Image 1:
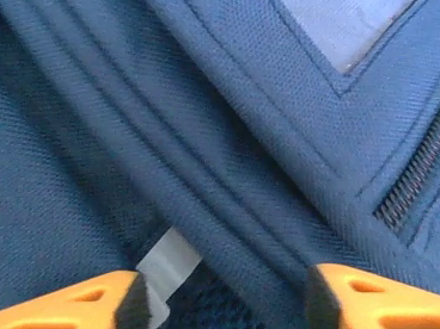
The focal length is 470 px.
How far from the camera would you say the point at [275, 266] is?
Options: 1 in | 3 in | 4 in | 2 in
4 in
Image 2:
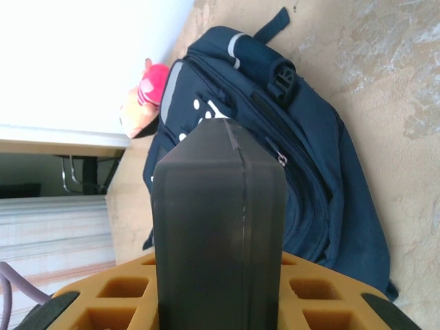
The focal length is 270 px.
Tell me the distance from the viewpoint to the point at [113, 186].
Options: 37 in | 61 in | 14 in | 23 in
37 in
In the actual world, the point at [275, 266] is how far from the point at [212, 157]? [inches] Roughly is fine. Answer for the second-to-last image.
1 in
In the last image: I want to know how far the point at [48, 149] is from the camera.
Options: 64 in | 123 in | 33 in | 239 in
33 in
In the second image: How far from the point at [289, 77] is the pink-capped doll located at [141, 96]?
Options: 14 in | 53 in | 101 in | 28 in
14 in
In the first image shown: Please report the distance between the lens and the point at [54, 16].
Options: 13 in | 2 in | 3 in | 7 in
3 in
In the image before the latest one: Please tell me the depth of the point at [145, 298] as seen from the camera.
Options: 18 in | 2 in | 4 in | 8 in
4 in
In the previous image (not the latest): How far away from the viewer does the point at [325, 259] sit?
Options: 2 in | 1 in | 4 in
4 in
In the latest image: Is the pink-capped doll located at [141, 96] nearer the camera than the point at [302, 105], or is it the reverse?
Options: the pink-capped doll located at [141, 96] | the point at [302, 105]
the point at [302, 105]
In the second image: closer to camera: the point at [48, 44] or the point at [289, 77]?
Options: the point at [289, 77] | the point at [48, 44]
the point at [289, 77]
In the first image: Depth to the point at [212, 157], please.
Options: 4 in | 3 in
4 in
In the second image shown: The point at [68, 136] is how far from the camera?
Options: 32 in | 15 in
32 in
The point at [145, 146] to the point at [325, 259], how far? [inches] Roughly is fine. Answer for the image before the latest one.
2 in
